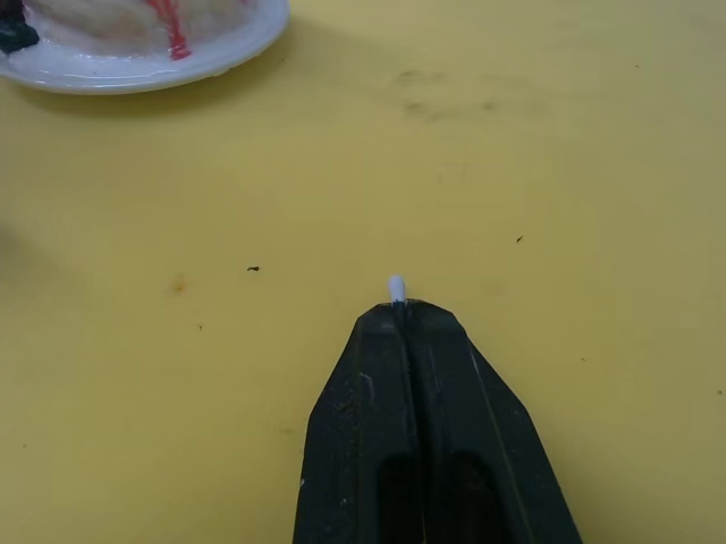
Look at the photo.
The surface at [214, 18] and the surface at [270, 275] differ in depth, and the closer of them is the surface at [270, 275].
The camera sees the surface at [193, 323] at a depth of 11 centimeters.
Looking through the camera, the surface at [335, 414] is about 7 centimeters away.
